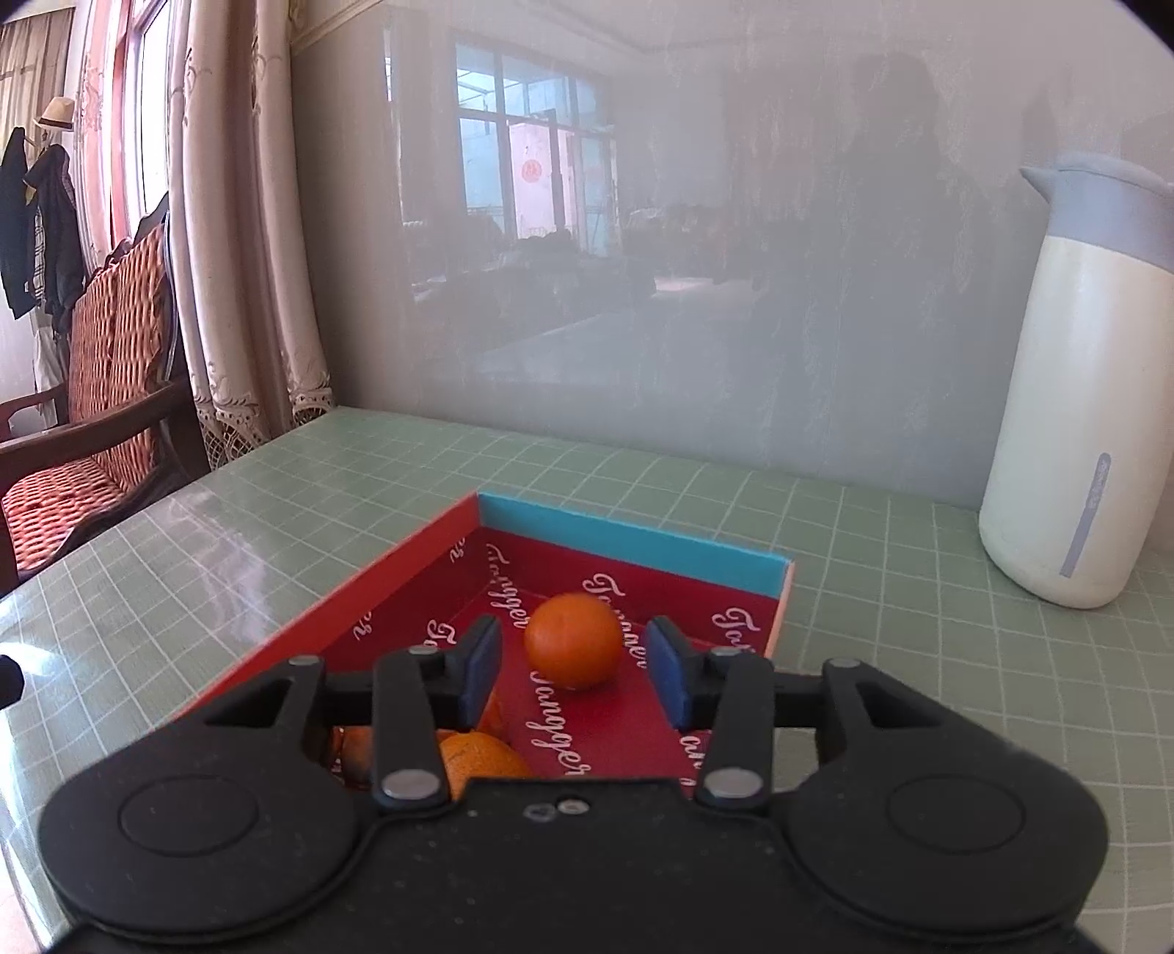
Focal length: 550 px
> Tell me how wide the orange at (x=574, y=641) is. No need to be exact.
4 cm wide.
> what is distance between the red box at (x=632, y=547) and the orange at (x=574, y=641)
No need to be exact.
Somewhere around 6 cm.
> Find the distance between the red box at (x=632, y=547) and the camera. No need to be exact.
About 25 cm.
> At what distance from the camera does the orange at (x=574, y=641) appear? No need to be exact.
22 cm.
